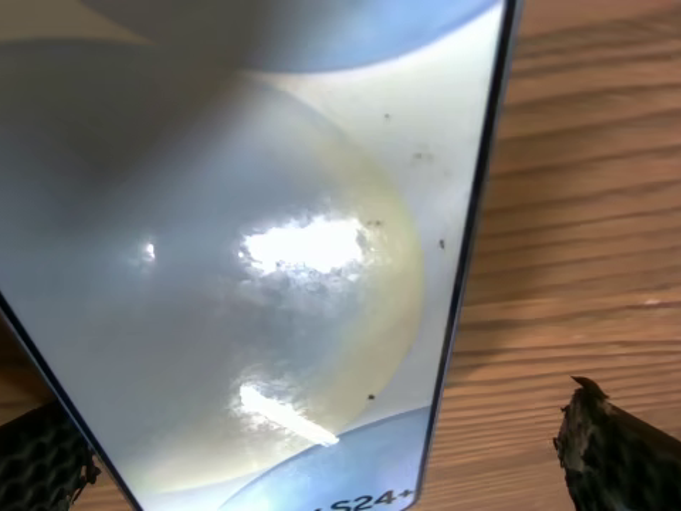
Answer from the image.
[request] Where along the depth axis is pixel [119, 443], counting from the camera? In cm, please.
[reply] 8.6 centimeters
[request] Where along the depth axis is pixel [646, 334], counting from the camera? In cm, please.
[reply] 13.0 centimeters
[request] Where along the depth axis is pixel [466, 149], counting from the camera? In cm, please.
[reply] 6.6 centimeters
